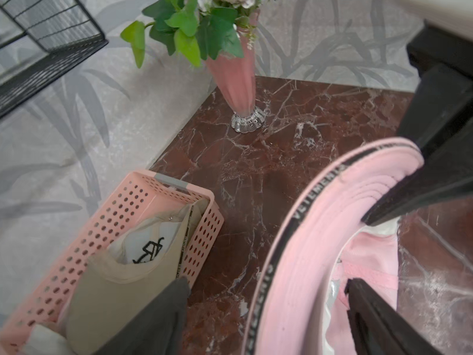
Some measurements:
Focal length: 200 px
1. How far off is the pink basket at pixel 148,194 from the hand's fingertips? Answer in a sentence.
The gap from the gripper tips to the pink basket at pixel 148,194 is around 43.7 centimetres.
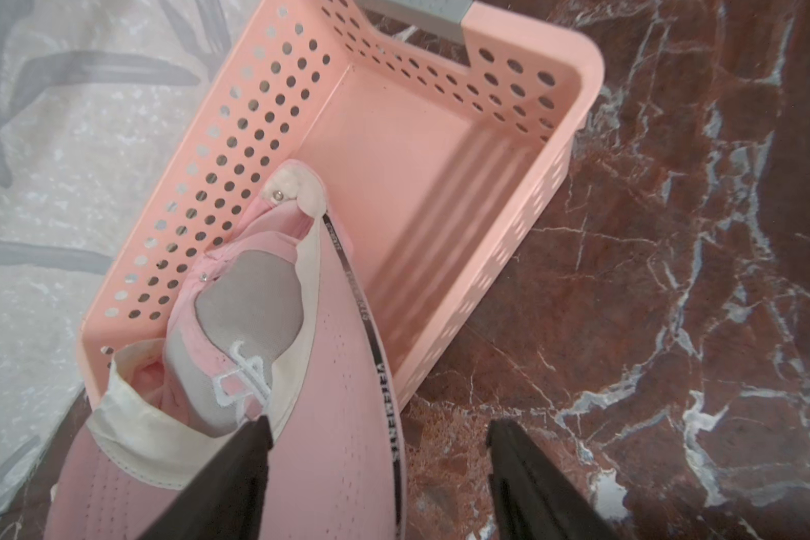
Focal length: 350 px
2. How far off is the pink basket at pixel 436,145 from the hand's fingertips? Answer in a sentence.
The gap from the gripper tips to the pink basket at pixel 436,145 is around 17.7 centimetres.
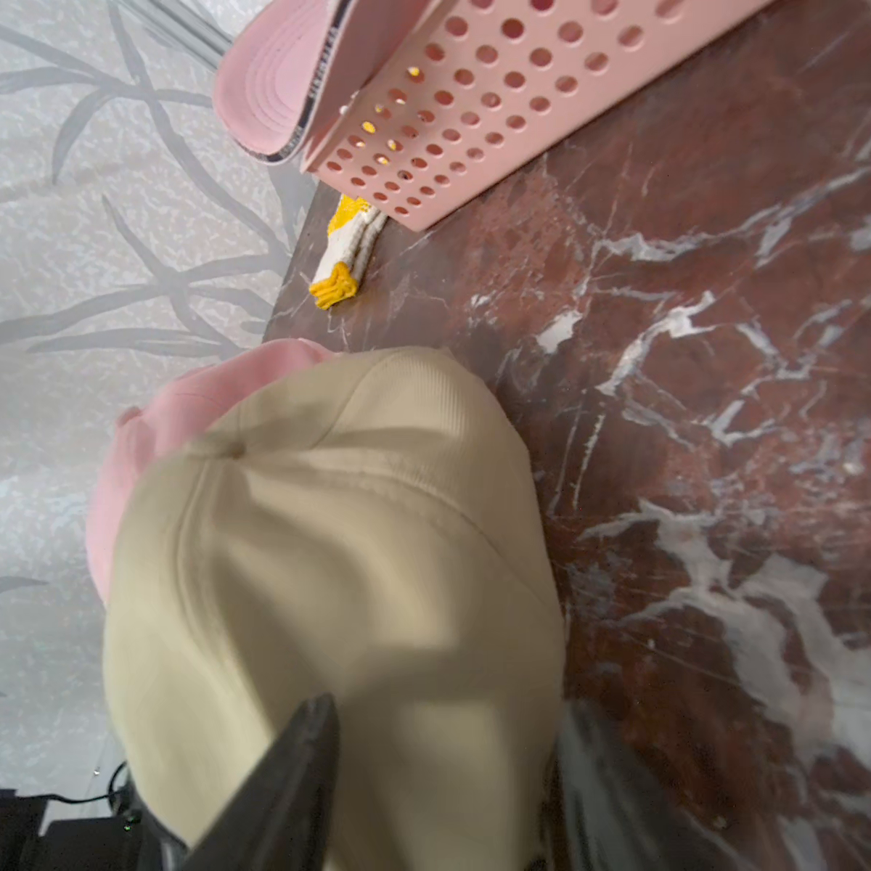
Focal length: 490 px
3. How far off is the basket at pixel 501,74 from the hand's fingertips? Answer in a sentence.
The gap from the gripper tips to the basket at pixel 501,74 is around 22.3 centimetres.
